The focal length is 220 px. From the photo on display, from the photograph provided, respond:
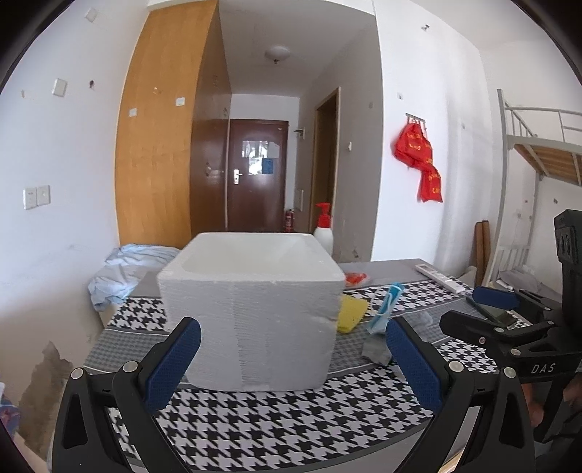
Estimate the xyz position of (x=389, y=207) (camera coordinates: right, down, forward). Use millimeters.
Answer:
(696, -330, 1485)

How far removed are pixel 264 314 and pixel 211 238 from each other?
0.581 feet

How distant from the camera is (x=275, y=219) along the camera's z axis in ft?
13.224

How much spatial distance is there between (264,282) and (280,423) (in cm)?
16.8

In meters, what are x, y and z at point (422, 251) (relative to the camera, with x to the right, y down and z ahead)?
(1.106, -0.016, 1.684)

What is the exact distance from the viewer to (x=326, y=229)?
0.472 metres

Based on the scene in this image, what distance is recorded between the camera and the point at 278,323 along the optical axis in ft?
0.678

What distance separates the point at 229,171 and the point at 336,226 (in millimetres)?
2345

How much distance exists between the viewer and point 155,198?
124.8 cm

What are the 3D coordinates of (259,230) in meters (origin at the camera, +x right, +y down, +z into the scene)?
(-0.608, -0.411, 4.030)

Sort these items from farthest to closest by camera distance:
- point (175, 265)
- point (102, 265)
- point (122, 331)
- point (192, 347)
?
point (102, 265)
point (122, 331)
point (175, 265)
point (192, 347)

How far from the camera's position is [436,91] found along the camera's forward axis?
1226mm

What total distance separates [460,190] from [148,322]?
7.579ft

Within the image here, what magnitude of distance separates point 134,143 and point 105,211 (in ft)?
1.585

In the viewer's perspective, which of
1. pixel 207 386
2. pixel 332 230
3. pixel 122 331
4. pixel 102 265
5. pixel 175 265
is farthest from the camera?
pixel 332 230

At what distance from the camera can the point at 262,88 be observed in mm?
2946

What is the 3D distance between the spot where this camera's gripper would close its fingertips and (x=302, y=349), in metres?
0.114

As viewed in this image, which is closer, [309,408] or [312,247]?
[309,408]

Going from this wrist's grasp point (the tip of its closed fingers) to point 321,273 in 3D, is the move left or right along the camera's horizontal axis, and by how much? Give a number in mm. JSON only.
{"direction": "right", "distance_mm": 28}

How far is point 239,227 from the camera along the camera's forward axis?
3.928 metres

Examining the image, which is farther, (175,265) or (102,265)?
(102,265)

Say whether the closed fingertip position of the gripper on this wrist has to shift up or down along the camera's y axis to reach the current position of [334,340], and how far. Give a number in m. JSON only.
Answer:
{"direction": "down", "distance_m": 0.059}

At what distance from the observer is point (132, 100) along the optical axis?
0.958m

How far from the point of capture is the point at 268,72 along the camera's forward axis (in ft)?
7.720

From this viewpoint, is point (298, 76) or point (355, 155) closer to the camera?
point (355, 155)

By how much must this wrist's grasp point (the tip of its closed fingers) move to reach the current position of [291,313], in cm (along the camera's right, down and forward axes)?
(0.0, 2.1, 7.4)

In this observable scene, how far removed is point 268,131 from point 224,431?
4050 mm
